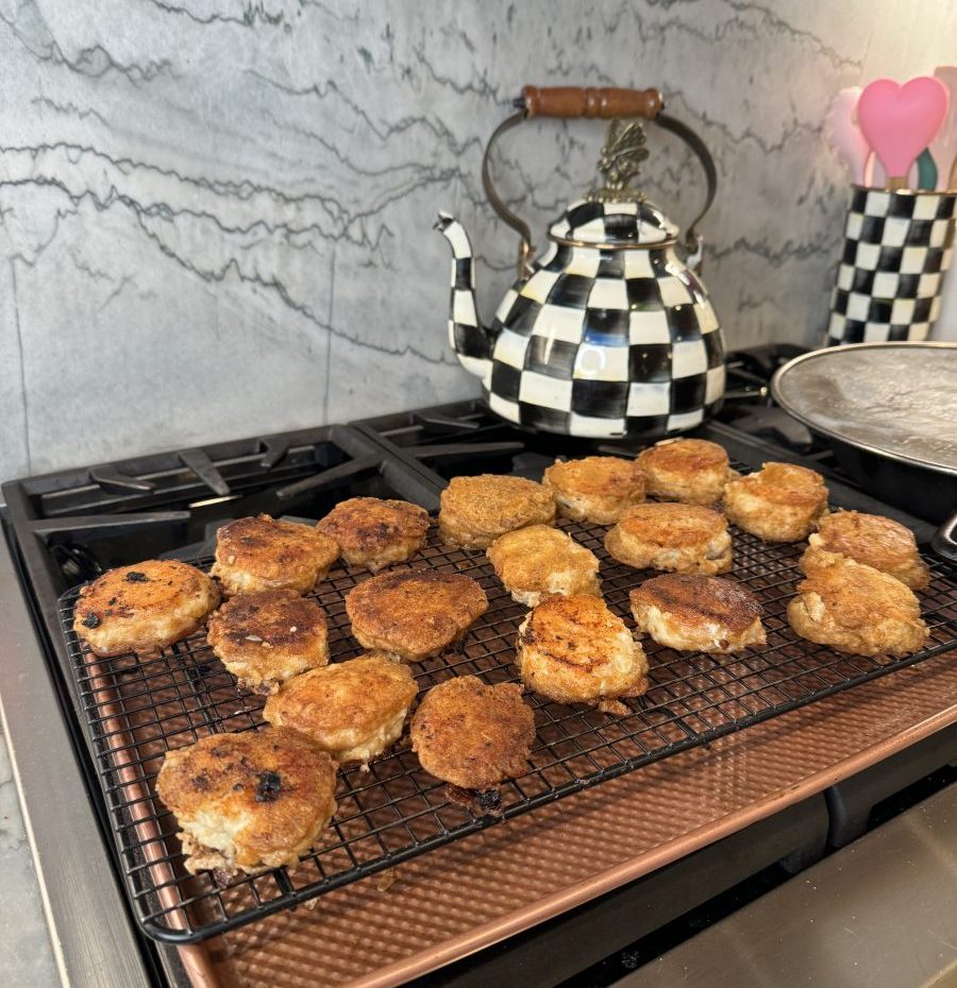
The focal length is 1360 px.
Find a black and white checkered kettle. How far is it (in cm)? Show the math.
Location: (595, 296)
Opposite edges: (595, 89), (595, 437)
Size in the image = 437 - 89 = 348 px
Real size ≈ 26.1 cm
Distance = focal length · real size / size in the image = 1360 · 26.1 / 348 = 102.0 cm
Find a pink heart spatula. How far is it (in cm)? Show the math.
Location: (901, 121)
Opposite edges: (887, 186), (919, 75)
Size in the image = √((919 - 887)² + (186 - 75)²) = 116 px
Real size ≈ 9.9 cm
Distance = focal length · real size / size in the image = 1360 · 9.9 / 116 = 116.1 cm
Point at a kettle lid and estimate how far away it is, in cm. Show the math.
Location: (616, 200)
Opposite edges: (605, 247), (635, 121)
Size in the image = √((635 - 605)² + (247 - 121)²) = 130 px
Real size ≈ 9.7 cm
Distance = focal length · real size / size in the image = 1360 · 9.7 / 130 = 101.5 cm
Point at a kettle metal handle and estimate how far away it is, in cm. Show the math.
Location: (592, 109)
Opposite edges: (486, 148), (699, 137)
Size in the image = √((699 - 486)² + (148 - 137)²) = 213 px
Real size ≈ 16.9 cm
Distance = focal length · real size / size in the image = 1360 · 16.9 / 213 = 107.9 cm
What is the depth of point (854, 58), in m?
1.252
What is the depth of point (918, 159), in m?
1.196
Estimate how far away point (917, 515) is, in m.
0.963
